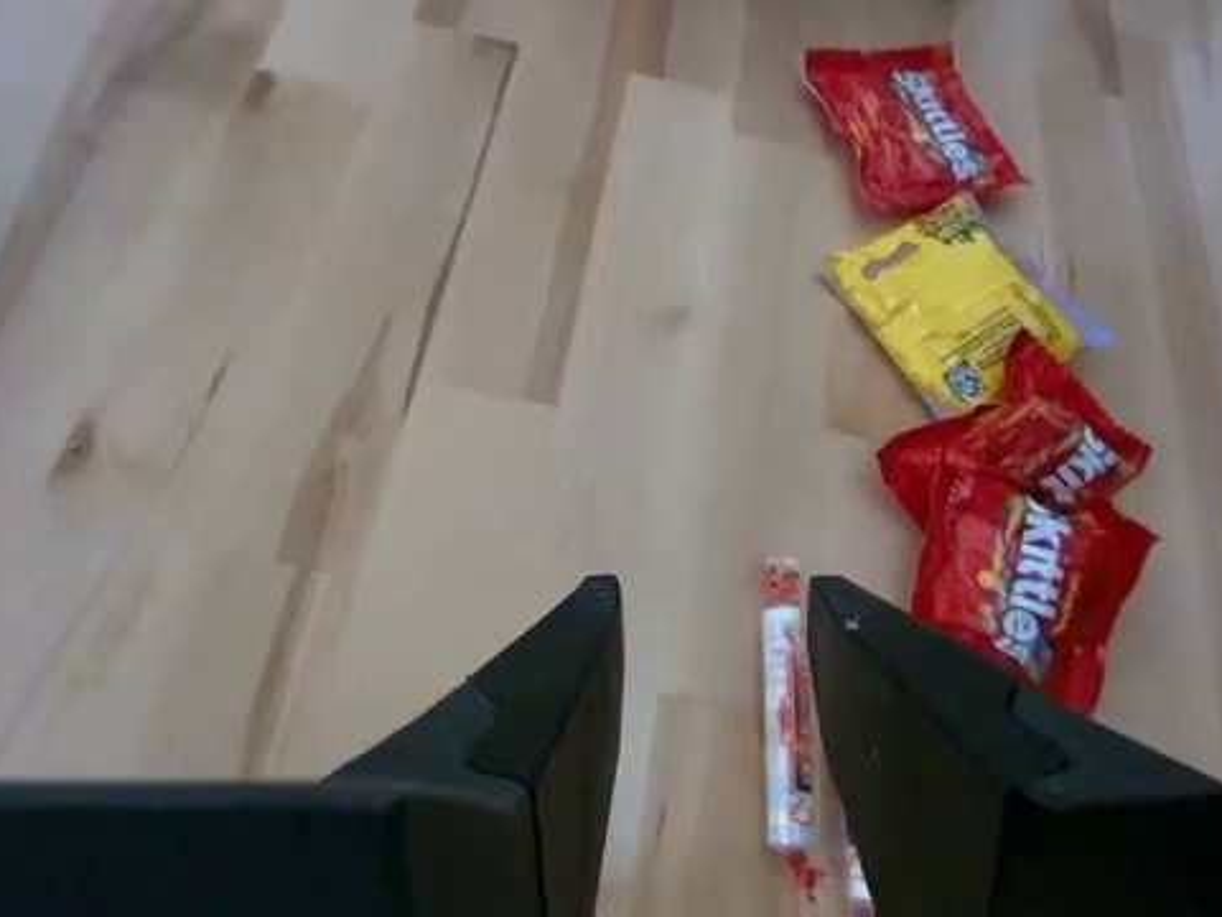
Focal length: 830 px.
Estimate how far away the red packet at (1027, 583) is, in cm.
25.3
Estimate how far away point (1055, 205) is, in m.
0.33
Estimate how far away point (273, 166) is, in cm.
27.7
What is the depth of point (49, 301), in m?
0.24
